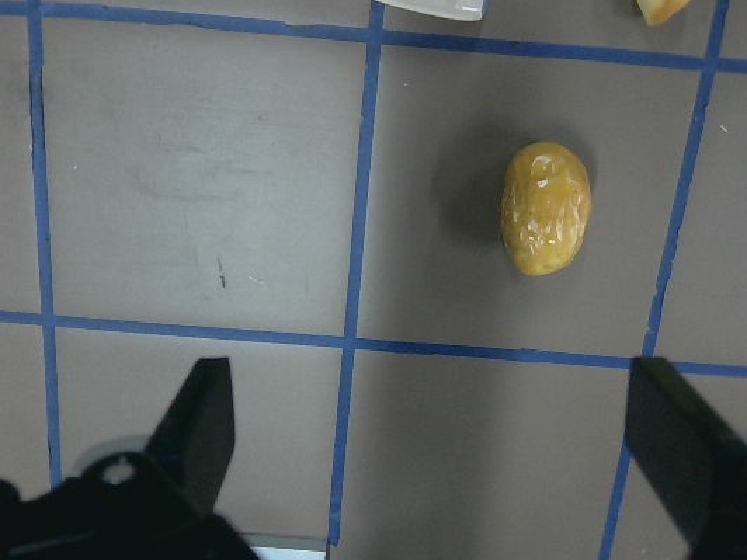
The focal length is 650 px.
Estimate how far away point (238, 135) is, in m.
0.47
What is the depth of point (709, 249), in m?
0.49
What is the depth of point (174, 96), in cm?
46.6
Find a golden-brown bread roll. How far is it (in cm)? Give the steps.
Location: (546, 208)
Edge pixels: (546, 142), (546, 275)
Size in the image = 275 - 142 = 133 px
True size ≈ 9.2 cm
Distance from the camera = focal length * true size / size in the image = 650 * 9.2 / 133 = 45.0 cm
